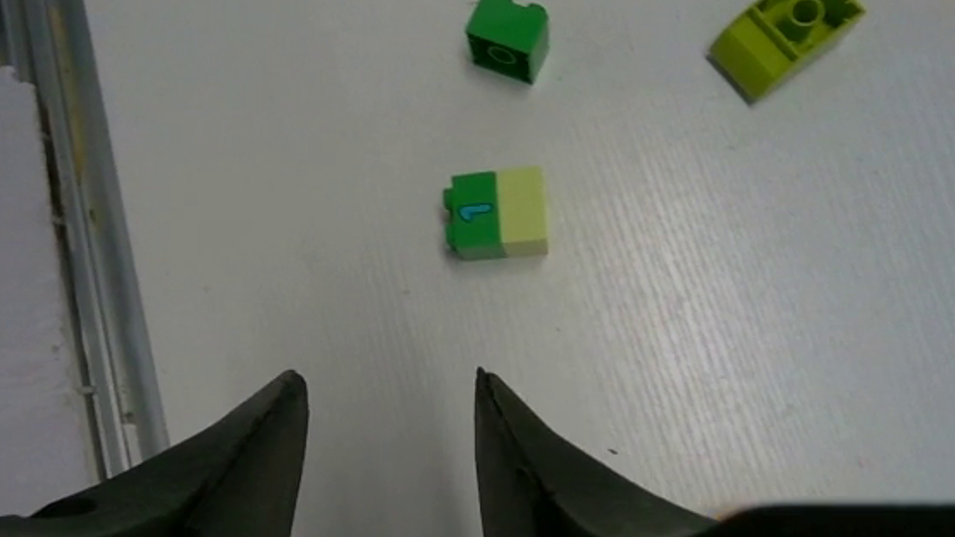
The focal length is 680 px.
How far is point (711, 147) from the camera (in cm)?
29.8
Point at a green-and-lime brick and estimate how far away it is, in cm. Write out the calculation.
Location: (496, 209)
Endpoints: (450, 216), (546, 210)
Size in the image = sqrt((546 - 450)^2 + (216 - 210)^2) = 96 px
Physical size ≈ 4.0 cm
Distance = focal length * physical size / size in the image = 680 * 4.0 / 96 = 28.3 cm
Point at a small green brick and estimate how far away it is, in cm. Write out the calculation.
Location: (508, 31)
Endpoints: (496, 70), (518, 5)
Size in the image = sqrt((518 - 496)^2 + (70 - 5)^2) = 69 px
Physical size ≈ 3.1 cm
Distance = focal length * physical size / size in the image = 680 * 3.1 / 69 = 30.6 cm
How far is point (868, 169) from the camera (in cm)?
28.4
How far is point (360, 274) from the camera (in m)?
0.32
